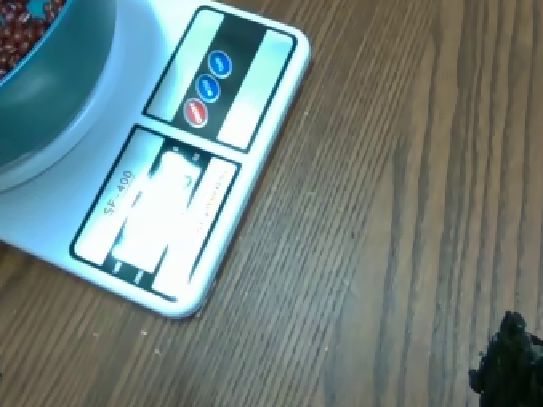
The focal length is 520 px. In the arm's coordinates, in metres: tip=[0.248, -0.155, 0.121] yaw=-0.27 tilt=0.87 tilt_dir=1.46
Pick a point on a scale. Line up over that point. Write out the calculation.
Scale: pixel (199, 169)
Where the gripper would land: (302, 375)
Offset right in the picture: about -0.043 m
Offset up in the picture: about 0.088 m
Picture right, in the arm's axes = (cos(yaw), sin(yaw)) = (cos(-0.27), sin(-0.27)) = (0.964, -0.267)
Picture up, in the arm's axes = (-sin(yaw), cos(yaw)) = (0.267, 0.964)
Move = offset right * picture right + offset up * picture up = -0.043 * (0.964, -0.267) + 0.088 * (0.267, 0.964) = (-0.018, 0.096) m
Goal = tip + move = (0.248, -0.155) + (-0.018, 0.096) = (0.230, -0.059) m
Distance to move = sqrt((-0.018)^2 + 0.096^2) = 0.098 m
Already lined up (within 0.02 m)? 0.098 >= 0.02, so no
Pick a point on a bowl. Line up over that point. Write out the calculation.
Bowl: pixel (63, 71)
Where the gripper would land: (302, 375)
Offset right in the picture: about -0.077 m
Offset up in the picture: about 0.101 m
Picture right, in the arm's axes = (cos(yaw), sin(yaw)) = (cos(-0.27), sin(-0.27)) = (0.964, -0.267)
Picture up, in the arm's axes = (-sin(yaw), cos(yaw)) = (0.267, 0.964)
Move = offset right * picture right + offset up * picture up = -0.077 * (0.964, -0.267) + 0.101 * (0.267, 0.964) = (-0.047, 0.118) m
Goal = tip + move = (0.248, -0.155) + (-0.047, 0.118) = (0.201, -0.037) m
Distance to move = sqrt((-0.047)^2 + 0.118^2) = 0.127 m
Already lined up (within 0.02 m)? 0.127 >= 0.02, so no
